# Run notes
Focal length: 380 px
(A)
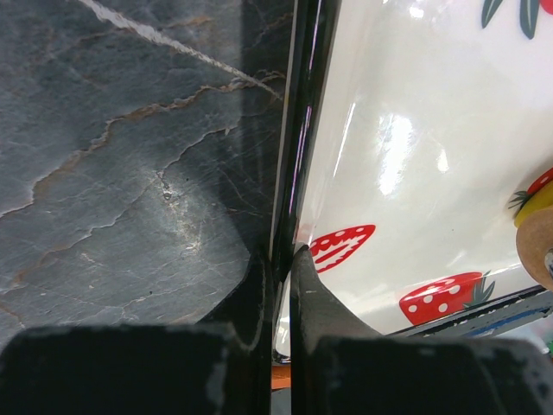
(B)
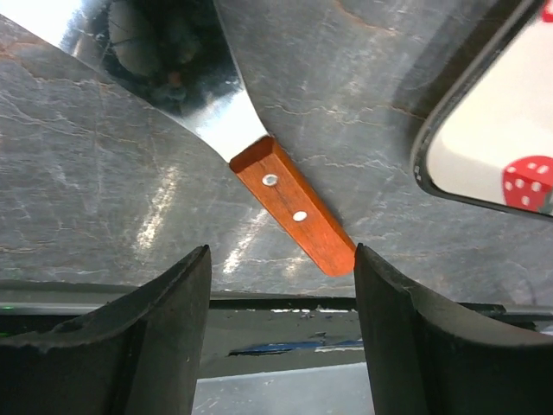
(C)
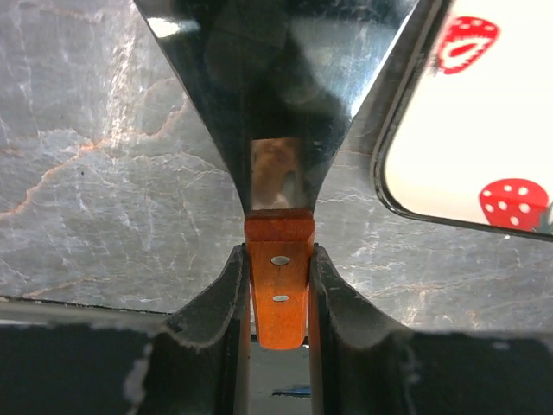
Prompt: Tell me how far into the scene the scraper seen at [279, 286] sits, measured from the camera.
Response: 15 centimeters

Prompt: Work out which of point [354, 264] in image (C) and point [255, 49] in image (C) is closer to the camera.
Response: point [255, 49] in image (C)

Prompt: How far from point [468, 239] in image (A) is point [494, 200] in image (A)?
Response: 3 centimeters

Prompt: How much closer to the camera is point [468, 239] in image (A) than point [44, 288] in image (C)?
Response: 5 centimeters

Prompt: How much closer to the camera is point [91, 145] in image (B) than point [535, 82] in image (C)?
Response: 8 centimeters

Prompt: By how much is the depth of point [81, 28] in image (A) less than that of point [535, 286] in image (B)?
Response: 37 centimeters

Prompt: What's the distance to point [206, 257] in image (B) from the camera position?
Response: 14 centimeters

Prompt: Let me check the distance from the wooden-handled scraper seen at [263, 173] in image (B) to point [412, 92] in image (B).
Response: 8 centimeters

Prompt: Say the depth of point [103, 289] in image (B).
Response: 22 centimeters

